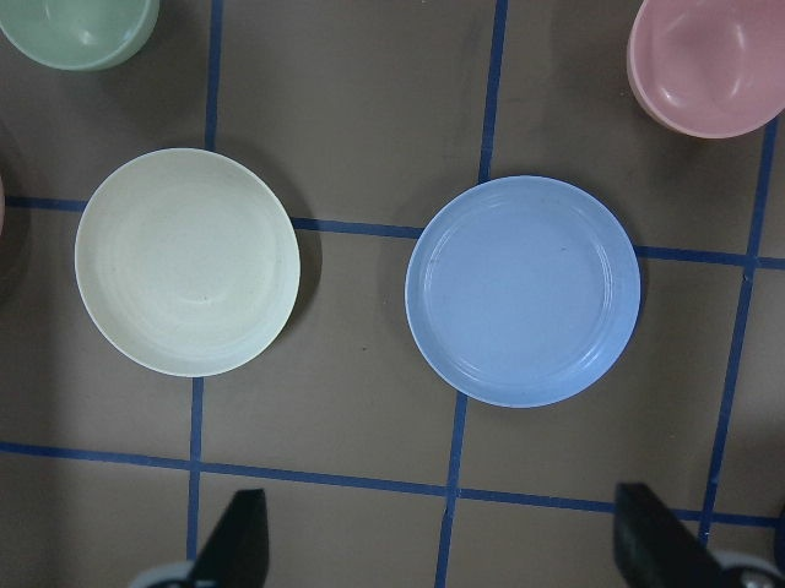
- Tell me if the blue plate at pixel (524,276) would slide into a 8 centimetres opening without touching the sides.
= No.
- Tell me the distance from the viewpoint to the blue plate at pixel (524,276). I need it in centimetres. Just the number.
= 50.8
